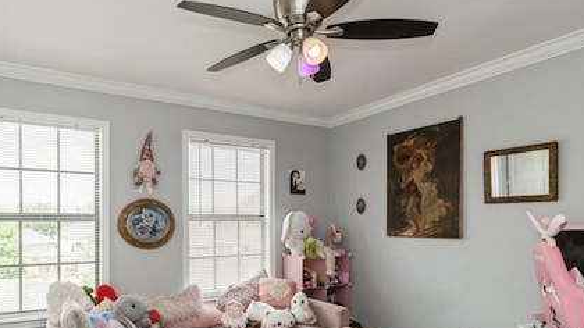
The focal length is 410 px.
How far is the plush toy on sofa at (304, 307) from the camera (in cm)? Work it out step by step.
Endpoints: (297, 291), (311, 324)
Physical size ≈ 31.6 cm
Size in pixels = √((311 - 297)² + (324 - 291)²) = 36 px
Depth = focal length · physical size / size in pixels = 410 · 31.6 / 36 = 359.9 cm
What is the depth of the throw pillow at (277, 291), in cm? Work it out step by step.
Endpoints: (257, 292), (296, 292)
Physical size ≈ 35.6 cm
Size in pixels = 296 - 257 = 39 px
Depth = focal length · physical size / size in pixels = 410 · 35.6 / 39 = 374.3 cm
